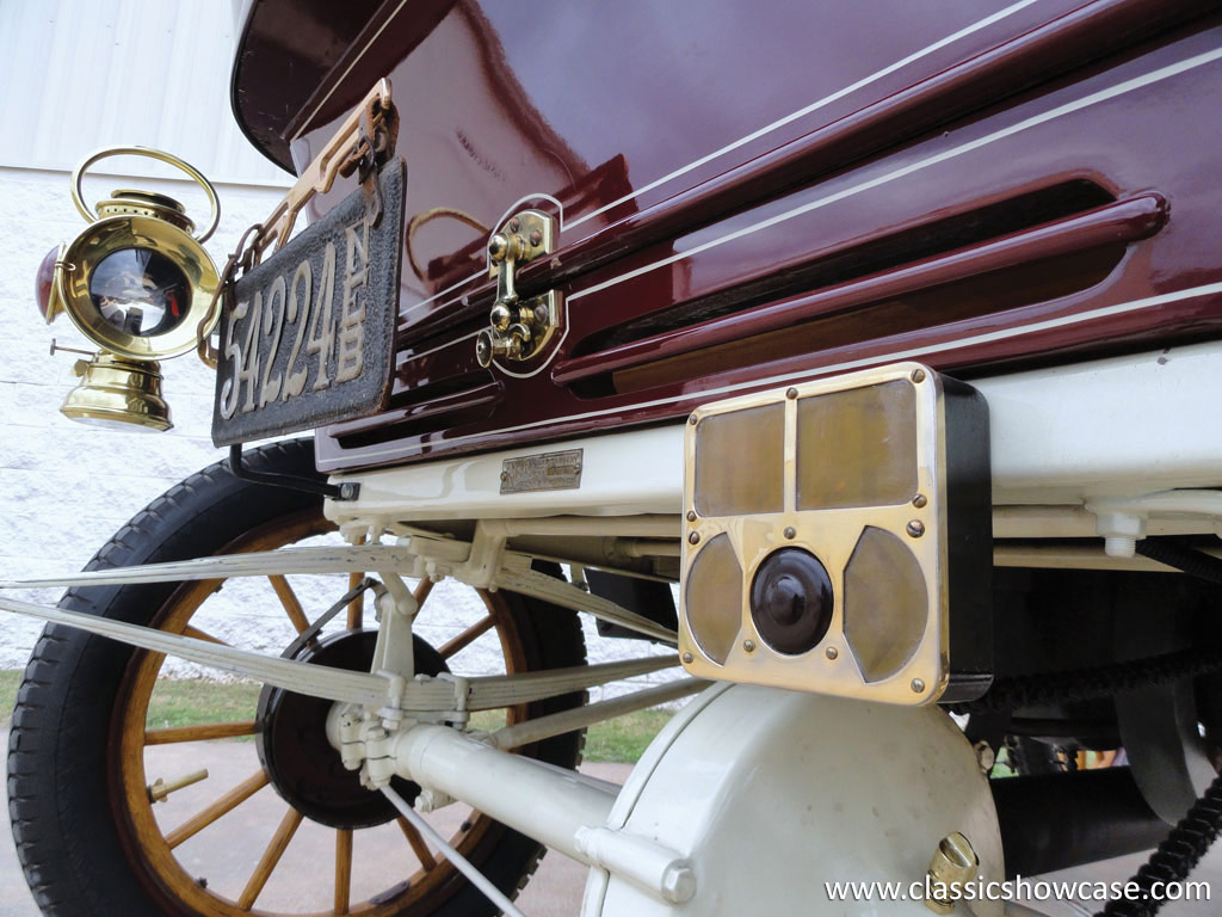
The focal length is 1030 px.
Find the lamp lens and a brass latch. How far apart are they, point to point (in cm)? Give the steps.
Lamp lens: pixel (140, 291), depth: about 96.7 cm
Brass latch: pixel (507, 307), depth: about 70.7 cm
Difference across the image: about 37.5 cm
Depth difference = 96.7 - 70.7 = 26.0 cm
Distance = sqrt(difference across the image^2 + depth difference^2) = sqrt(37.5^2 + 26.0^2) = 45.6 cm
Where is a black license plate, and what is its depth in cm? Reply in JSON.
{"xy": [313, 325], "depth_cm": 79.5}
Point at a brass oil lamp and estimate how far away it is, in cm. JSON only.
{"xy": [133, 294], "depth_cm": 96.6}
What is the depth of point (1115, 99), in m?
0.447
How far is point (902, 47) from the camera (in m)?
0.503
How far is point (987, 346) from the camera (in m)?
0.473
